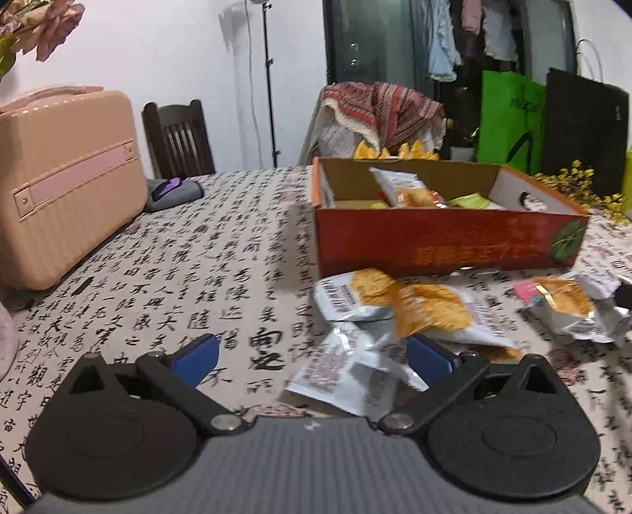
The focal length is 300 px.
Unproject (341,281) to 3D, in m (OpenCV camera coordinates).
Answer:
(0.023, 0.015, 0.247)

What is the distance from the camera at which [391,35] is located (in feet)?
5.24

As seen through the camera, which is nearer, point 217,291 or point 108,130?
point 217,291

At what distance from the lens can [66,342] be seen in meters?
0.20

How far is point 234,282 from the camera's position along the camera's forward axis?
0.921 ft

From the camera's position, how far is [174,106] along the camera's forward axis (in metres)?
0.83

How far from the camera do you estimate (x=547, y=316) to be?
0.19 meters

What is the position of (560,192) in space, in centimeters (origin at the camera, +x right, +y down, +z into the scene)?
(55.8, -16.0, 48.1)

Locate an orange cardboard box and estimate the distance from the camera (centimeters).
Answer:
[446,245], 25.4 centimeters

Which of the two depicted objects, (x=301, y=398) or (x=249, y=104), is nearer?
(x=301, y=398)

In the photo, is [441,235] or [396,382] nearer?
[396,382]

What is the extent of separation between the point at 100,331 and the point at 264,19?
1825 mm

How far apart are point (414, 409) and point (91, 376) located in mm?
99

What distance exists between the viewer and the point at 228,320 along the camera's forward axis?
232mm

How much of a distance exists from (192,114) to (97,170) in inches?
31.51

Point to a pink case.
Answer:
(63, 178)

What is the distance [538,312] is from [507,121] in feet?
1.73

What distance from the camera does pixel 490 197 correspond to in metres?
0.45

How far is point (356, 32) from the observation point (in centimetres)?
158.4
